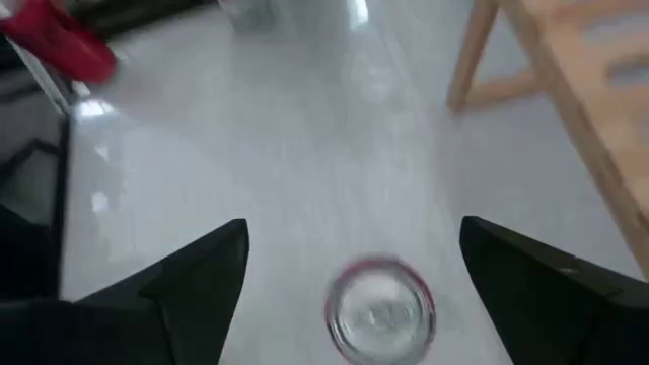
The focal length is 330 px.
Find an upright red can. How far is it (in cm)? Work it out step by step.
Position in the image: (380, 308)
Opposite edges: (325, 310), (434, 310)
Span in the image = 434 - 325 = 109 px
True span: about 9.9 cm
Distance = focal length * true span / span in the image = 330 * 9.9 / 109 = 30.0 cm
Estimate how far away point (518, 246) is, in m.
0.08
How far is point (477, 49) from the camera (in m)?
0.24
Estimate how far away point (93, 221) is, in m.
0.39
